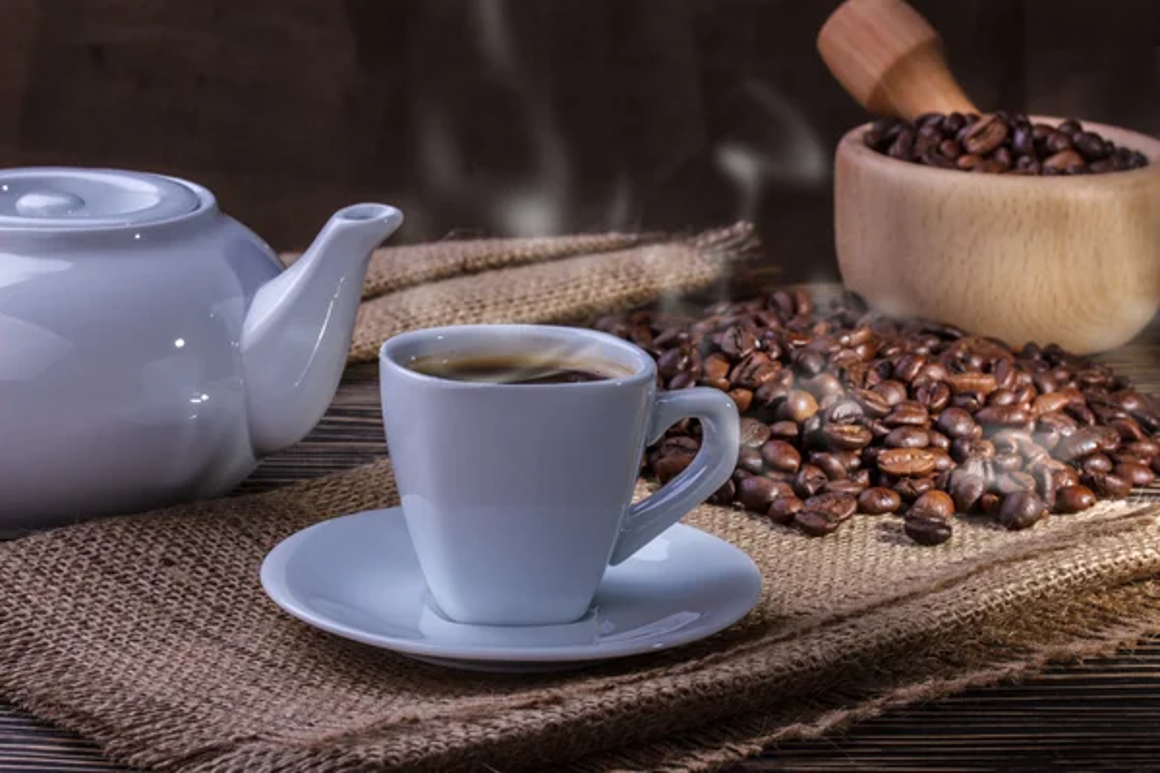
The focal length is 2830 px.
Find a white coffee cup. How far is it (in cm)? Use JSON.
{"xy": [534, 468], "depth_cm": 65.3}
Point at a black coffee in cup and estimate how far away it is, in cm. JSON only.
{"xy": [515, 370], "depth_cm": 68.4}
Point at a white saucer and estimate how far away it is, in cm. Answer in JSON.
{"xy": [405, 617], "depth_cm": 67.1}
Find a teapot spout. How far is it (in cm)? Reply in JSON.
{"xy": [308, 327], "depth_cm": 76.1}
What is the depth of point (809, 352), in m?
0.848
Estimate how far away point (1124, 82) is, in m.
1.344
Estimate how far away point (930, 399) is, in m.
0.834
